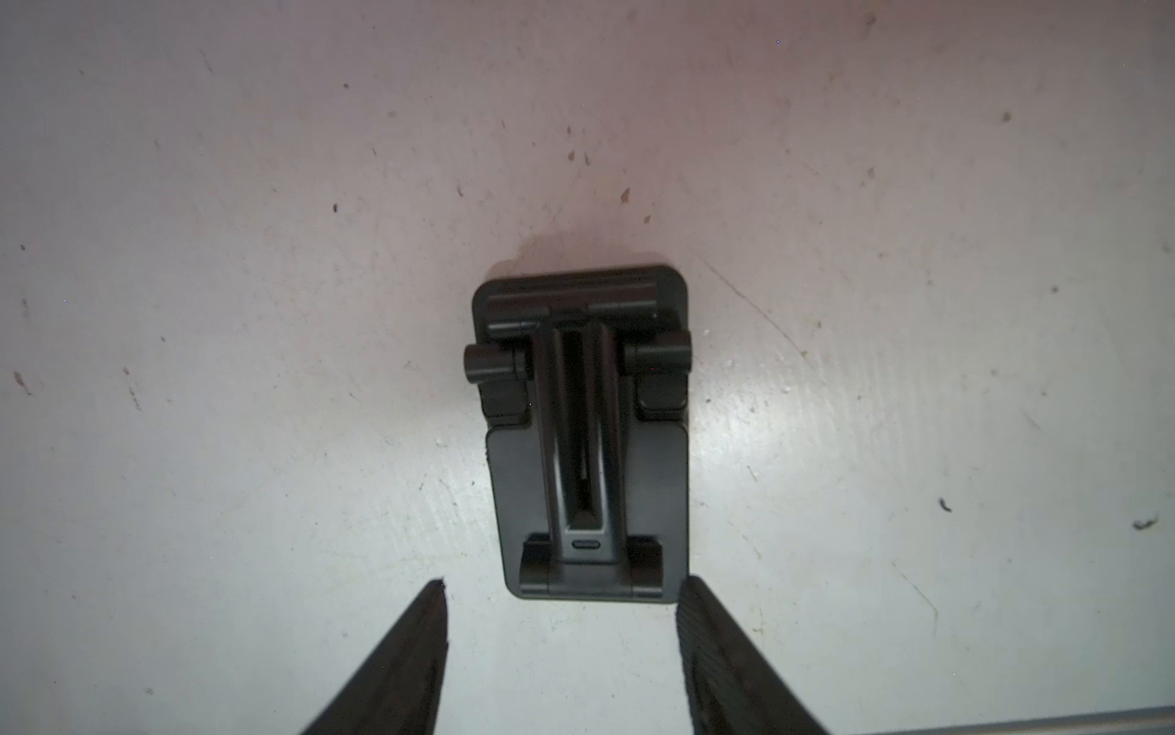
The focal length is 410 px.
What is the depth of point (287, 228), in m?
0.149
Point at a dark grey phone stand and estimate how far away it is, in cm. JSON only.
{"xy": [577, 361], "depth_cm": 12.3}
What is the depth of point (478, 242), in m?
0.142
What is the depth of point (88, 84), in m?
0.145
